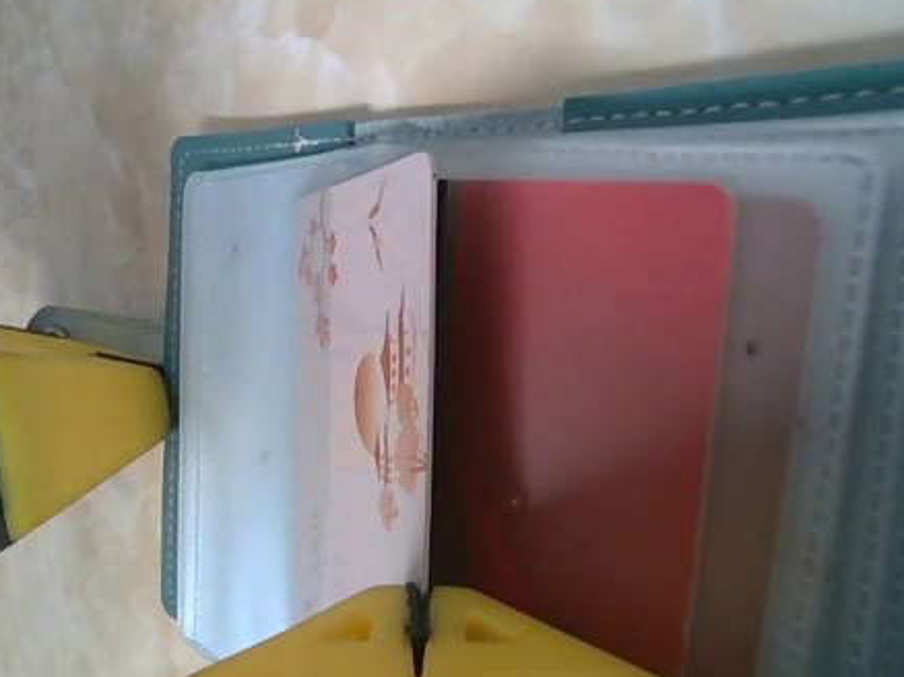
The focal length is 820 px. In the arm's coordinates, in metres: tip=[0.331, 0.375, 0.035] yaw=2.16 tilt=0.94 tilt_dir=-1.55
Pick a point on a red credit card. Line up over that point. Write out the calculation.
Red credit card: pixel (583, 422)
Spot straight below the gripper: (505, 605)
Error right in the picture ≈ 0.013 m
Error up in the picture ≈ 0.025 m
Picture right, in the arm's axes = (cos(yaw), sin(yaw)) = (cos(2.16), sin(2.16)) = (-0.556, 0.831)
Picture up, in the arm's axes = (-sin(yaw), cos(yaw)) = (-0.831, -0.556)
Move = error right · picture right + error up · picture up = 0.013 · (-0.556, 0.831) + 0.025 · (-0.831, -0.556) = (-0.028, -0.003) m
Goal = tip + move = (0.331, 0.375) + (-0.028, -0.003) = (0.303, 0.372) m
Length of the move = √((-0.028)² + (-0.003)²) = 0.028 m
Already lined up (within 0.02 m)? 0.028 ≥ 0.02, so no
